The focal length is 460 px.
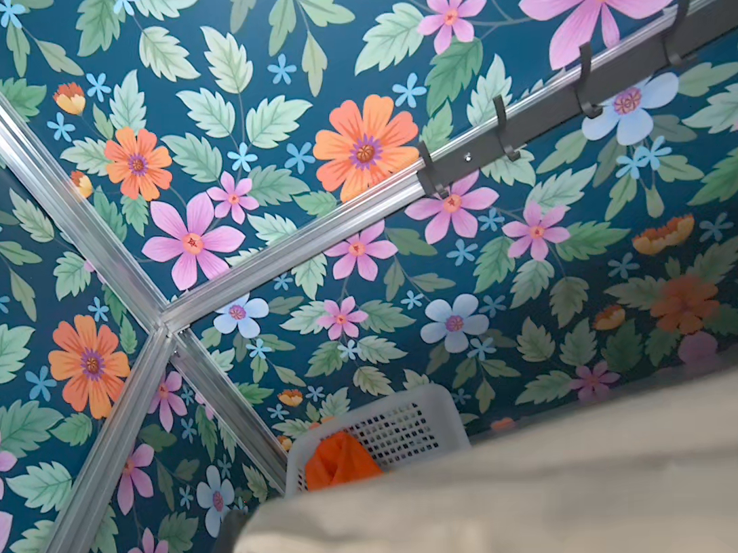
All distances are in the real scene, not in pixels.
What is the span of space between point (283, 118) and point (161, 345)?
1.068ft

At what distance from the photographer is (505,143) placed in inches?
21.06

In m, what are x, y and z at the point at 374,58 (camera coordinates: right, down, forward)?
(-0.001, -0.218, 0.501)

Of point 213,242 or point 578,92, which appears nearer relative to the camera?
point 578,92

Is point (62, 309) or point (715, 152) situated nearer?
point (62, 309)

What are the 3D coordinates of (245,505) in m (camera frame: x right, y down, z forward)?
(-0.191, 0.327, 0.667)

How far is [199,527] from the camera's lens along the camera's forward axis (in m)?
0.56

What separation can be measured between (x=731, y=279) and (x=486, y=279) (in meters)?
0.28

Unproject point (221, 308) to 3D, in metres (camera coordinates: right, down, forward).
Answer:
(-0.218, 0.044, 0.630)

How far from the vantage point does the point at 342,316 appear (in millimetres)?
662

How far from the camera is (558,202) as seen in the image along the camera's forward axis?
2.023 ft

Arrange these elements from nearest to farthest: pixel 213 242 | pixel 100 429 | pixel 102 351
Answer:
pixel 100 429, pixel 102 351, pixel 213 242

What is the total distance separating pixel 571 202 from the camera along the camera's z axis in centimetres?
61.8

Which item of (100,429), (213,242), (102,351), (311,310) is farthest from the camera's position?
(311,310)

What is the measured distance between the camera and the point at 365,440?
745 mm

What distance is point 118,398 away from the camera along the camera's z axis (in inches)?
19.75

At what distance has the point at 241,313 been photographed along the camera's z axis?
2.102 ft

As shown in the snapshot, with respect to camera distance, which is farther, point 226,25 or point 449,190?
point 449,190

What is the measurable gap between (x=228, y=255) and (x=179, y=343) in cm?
14.4

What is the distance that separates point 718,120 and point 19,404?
30.41 inches

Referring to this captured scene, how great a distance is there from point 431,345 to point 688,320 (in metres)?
0.32

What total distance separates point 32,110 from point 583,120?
0.64 meters

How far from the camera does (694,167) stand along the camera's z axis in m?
0.61
